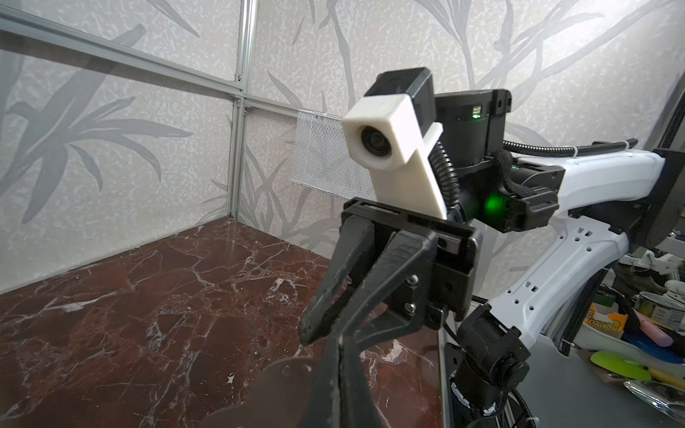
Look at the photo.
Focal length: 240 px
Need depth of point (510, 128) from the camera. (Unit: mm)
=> 575mm.
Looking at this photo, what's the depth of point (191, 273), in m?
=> 0.529m.
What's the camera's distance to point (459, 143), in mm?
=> 189mm.
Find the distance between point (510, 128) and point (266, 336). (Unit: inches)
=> 26.8in.
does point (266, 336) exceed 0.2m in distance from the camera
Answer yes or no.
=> Yes.
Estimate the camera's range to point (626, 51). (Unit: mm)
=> 484mm.
